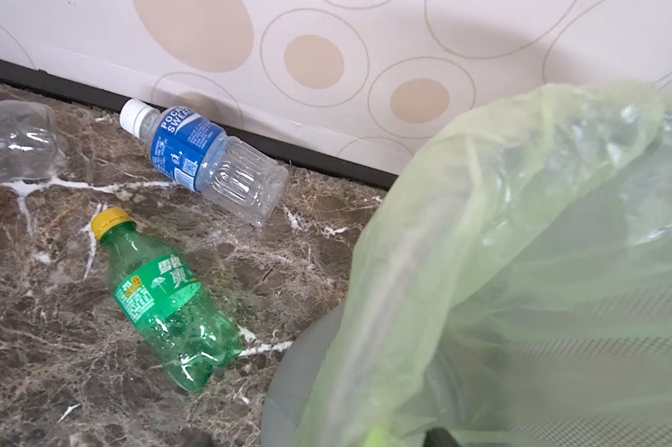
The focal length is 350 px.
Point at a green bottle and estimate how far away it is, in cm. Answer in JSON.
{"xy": [166, 297], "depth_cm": 27.4}
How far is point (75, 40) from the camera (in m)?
0.35
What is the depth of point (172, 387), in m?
0.31
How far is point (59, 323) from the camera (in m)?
0.30
